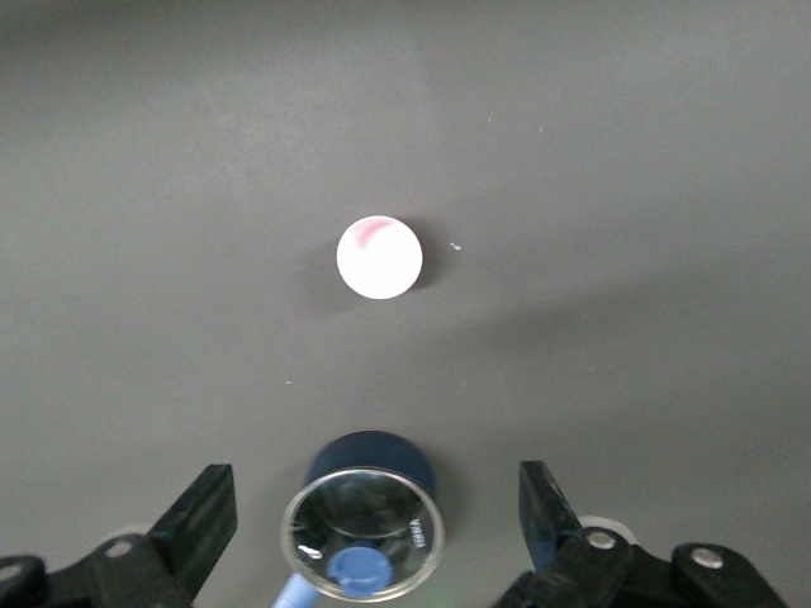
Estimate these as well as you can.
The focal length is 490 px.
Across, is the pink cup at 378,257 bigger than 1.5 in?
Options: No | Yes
Yes

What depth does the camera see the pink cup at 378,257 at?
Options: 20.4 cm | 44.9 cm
44.9 cm

